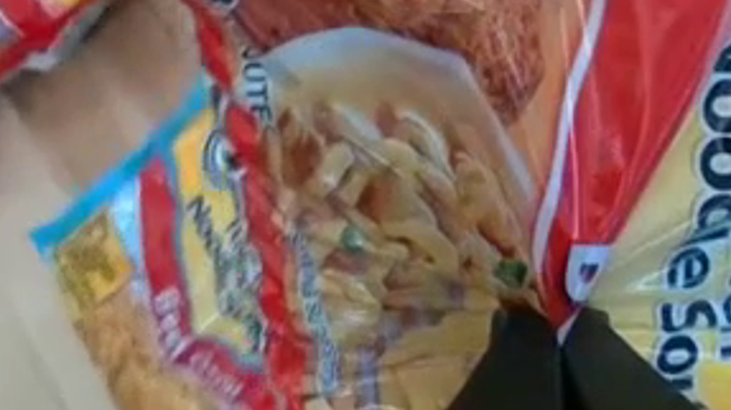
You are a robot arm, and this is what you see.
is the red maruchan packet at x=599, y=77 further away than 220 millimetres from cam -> no
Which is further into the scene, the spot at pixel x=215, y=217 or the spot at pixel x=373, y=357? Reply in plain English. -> The farther one is the spot at pixel x=215, y=217.
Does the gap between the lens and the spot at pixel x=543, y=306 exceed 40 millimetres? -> yes
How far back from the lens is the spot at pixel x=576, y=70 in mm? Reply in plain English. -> 94 millimetres or so.
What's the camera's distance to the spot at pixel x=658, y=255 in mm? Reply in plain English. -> 99 millimetres from the camera.
